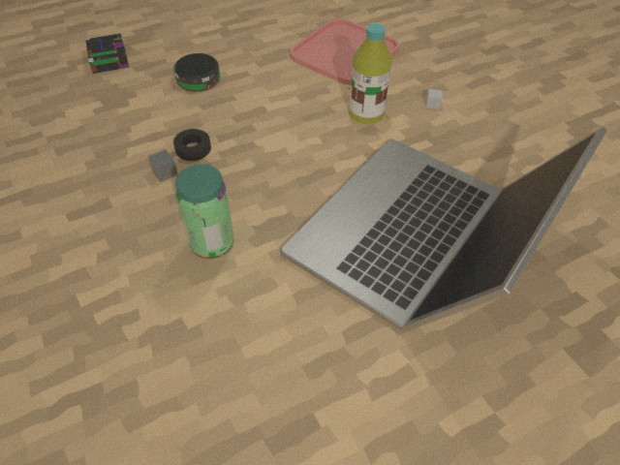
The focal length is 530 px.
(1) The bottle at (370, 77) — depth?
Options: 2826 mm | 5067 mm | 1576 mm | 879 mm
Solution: 879 mm
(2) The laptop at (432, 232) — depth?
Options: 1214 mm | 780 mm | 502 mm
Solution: 780 mm
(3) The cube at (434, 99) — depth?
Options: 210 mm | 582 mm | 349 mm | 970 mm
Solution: 970 mm
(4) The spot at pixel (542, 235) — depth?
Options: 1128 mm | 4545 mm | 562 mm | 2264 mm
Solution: 562 mm
